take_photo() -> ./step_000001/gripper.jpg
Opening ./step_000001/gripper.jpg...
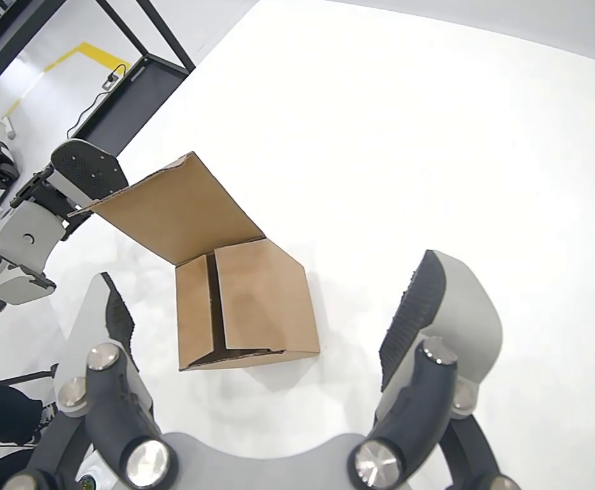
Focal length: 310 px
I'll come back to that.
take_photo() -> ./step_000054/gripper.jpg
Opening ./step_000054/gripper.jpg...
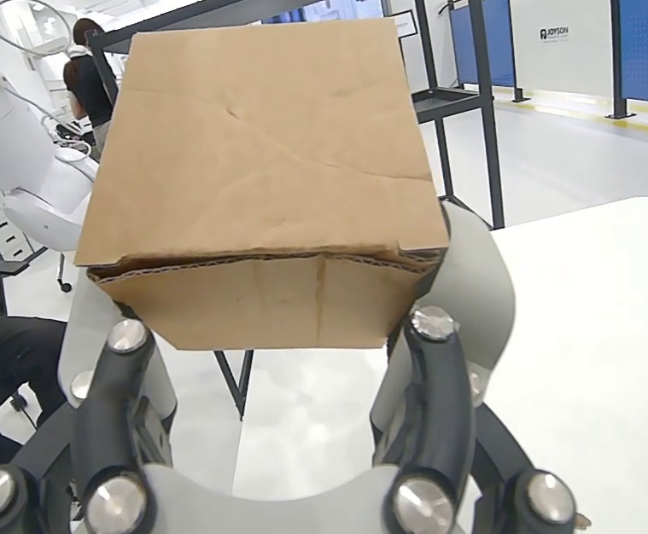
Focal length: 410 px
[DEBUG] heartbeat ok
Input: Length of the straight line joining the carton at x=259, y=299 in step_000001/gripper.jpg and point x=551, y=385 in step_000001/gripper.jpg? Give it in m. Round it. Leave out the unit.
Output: 0.21
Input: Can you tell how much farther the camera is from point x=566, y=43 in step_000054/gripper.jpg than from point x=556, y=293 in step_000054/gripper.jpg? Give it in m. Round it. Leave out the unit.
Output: 2.42
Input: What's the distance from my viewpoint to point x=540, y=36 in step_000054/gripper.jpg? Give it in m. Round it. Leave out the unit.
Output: 3.16
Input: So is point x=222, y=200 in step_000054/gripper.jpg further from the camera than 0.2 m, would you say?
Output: nope
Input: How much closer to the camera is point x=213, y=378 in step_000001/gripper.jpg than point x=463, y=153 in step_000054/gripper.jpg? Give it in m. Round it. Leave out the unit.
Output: 2.39
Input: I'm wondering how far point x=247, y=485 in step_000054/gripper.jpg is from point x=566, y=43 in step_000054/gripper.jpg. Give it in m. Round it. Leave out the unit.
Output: 3.60
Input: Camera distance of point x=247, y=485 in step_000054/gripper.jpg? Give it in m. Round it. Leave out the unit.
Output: 0.36
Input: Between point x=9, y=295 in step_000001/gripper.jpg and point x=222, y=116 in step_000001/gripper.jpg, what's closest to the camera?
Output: point x=9, y=295 in step_000001/gripper.jpg
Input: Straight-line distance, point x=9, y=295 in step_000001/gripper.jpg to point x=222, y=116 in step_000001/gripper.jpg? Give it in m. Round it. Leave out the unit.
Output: 0.33
